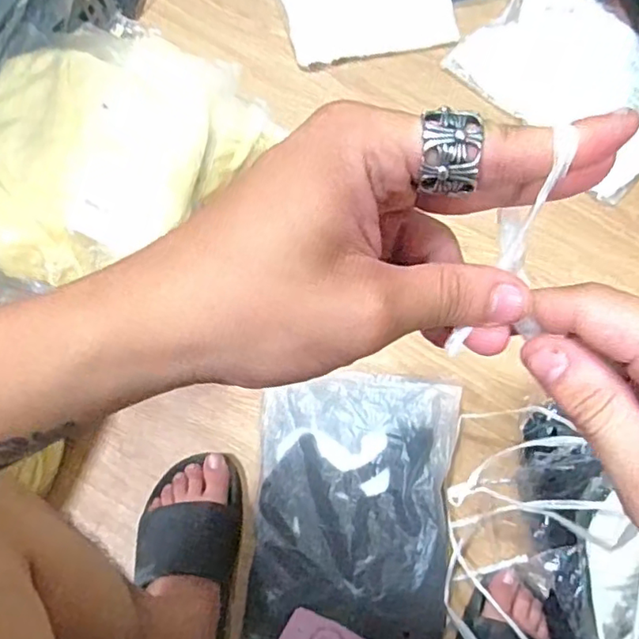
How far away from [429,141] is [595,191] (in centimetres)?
72.9

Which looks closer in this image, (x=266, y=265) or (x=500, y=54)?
(x=266, y=265)

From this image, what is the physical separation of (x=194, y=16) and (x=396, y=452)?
0.72 metres

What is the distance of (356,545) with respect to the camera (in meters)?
0.62

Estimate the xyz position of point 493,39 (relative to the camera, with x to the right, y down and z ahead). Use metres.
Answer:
(0.256, -0.410, 0.876)

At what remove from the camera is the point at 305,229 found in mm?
161

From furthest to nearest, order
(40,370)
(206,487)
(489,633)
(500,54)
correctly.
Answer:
(500,54), (206,487), (489,633), (40,370)

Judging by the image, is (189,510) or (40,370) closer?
(40,370)

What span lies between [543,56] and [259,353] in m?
0.87

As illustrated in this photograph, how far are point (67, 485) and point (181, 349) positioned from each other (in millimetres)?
631

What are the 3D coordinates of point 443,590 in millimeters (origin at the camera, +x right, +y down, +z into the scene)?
(135, 296, 617)

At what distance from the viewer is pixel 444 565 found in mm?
622

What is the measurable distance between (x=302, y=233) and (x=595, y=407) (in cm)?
10.7

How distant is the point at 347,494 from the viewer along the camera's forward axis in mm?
639

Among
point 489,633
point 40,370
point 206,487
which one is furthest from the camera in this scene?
point 206,487

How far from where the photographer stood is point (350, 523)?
0.63 metres

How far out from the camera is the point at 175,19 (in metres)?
0.92

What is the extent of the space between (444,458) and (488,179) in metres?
0.53

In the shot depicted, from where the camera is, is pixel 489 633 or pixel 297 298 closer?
pixel 297 298

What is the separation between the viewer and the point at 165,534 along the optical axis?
63.2cm

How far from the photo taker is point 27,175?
57.2cm

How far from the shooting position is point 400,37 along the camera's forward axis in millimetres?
892

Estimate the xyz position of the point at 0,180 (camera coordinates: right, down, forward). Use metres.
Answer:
(-0.299, -0.129, 0.571)
